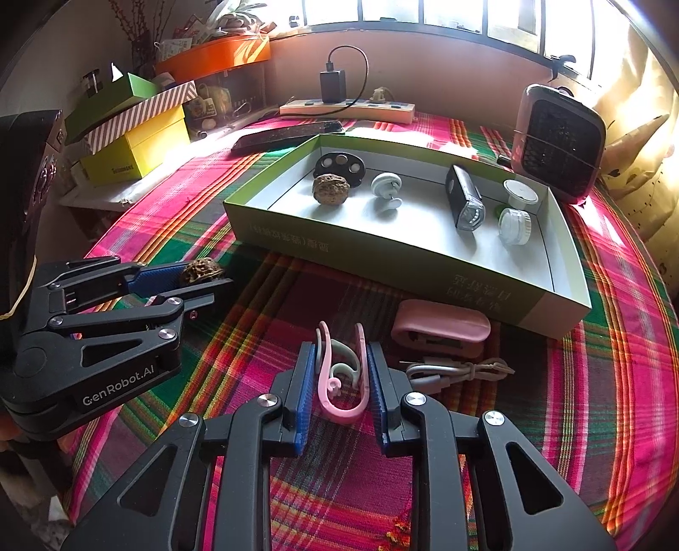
Tell me how far into the scene the point at 222,306 sits, measured from the camera.
(A) 14.7 centimetres
(B) 7.7 centimetres
Answer: (A) 14.7 centimetres
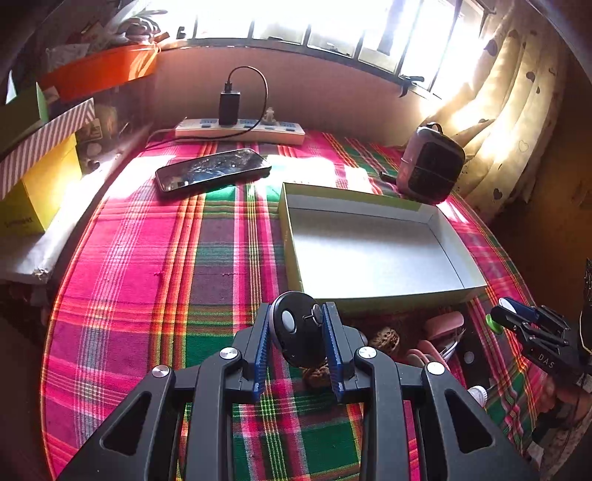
Tell me how far into the scene the point at 112,233 sits, measured from the camera.
(A) 10.3 centimetres
(B) 19.1 centimetres
Answer: (B) 19.1 centimetres
